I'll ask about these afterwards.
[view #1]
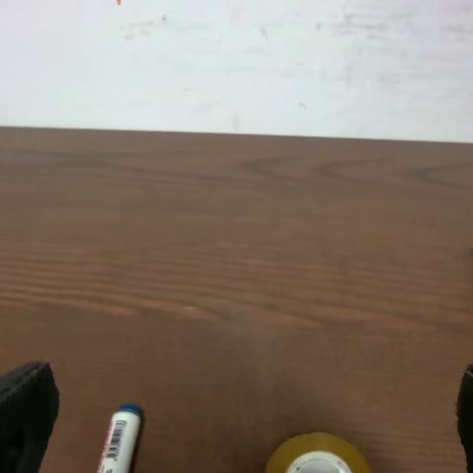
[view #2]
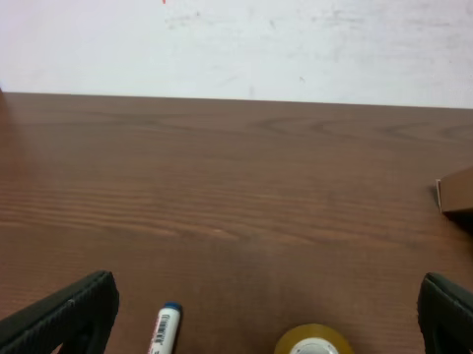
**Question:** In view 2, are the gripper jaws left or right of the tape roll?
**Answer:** Left

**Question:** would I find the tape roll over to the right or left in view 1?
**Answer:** Right

